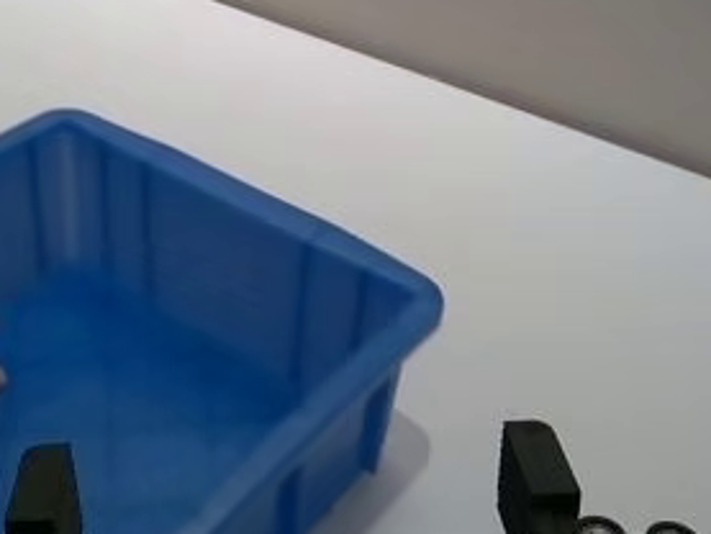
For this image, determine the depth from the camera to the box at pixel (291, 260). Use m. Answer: 0.350 meters or so.
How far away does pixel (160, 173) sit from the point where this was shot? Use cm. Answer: Depth: 36.5 centimeters.
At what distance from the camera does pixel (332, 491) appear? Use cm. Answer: Roughly 33.8 centimeters.
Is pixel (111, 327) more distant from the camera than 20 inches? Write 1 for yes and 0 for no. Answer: 0
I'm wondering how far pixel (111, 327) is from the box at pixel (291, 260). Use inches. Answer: About 3.5 inches.
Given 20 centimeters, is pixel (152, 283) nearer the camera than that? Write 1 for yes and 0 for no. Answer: 0
